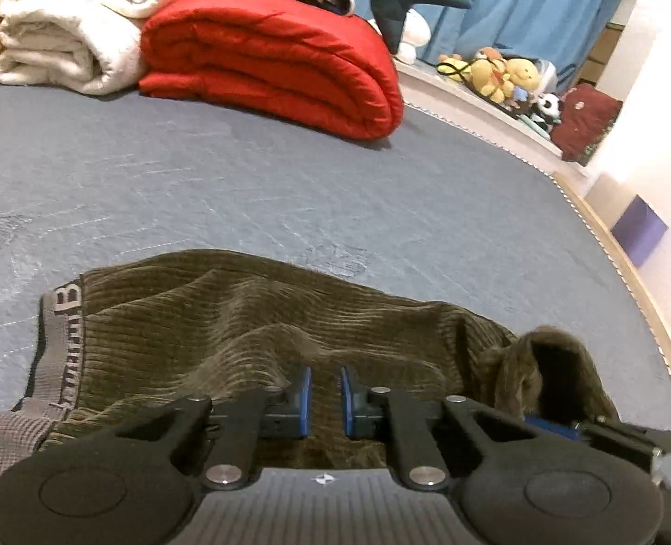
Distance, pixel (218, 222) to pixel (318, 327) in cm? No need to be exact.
About 19 cm.

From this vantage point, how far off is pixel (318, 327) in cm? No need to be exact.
About 31 cm.

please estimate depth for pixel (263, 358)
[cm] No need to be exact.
About 22 cm.

